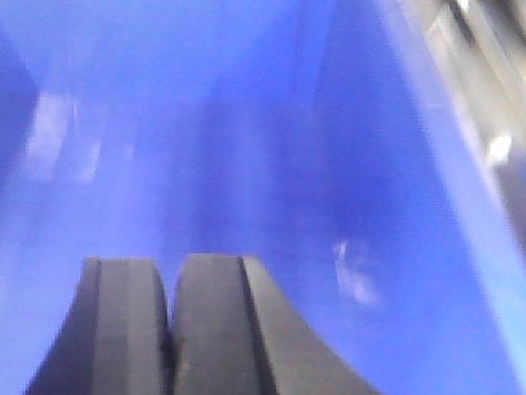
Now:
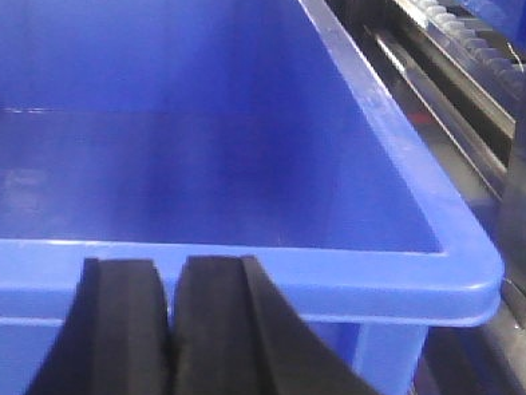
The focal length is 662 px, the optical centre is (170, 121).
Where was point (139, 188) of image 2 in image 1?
[190, 213]
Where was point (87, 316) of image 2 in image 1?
on the gripper
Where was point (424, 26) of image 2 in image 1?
out of view
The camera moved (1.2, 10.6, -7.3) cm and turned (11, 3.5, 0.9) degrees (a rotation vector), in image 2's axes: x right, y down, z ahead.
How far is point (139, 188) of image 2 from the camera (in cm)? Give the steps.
In image 1: (190, 213)
Lens distortion: small
Without the rotation = (190, 213) rotated by (-11, -3.5, -0.9) degrees = (152, 348)
Shift in y = 348 - 188 = 160 px
Pixels from centre = 348 - 121 = 227 px
Depth = (focal length * move down - pixels from centre * move ahead) / shift = (662 * 10.6 - 227 * (-7.3)) / 160 = (7017.2 - (-1657.1)) / 160 = 8674.3 / 160 = 54.2 cm
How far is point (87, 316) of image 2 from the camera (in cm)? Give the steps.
In image 1: it moves with the camera, so can't triangulate
Estimated depth ~ 9.3 cm
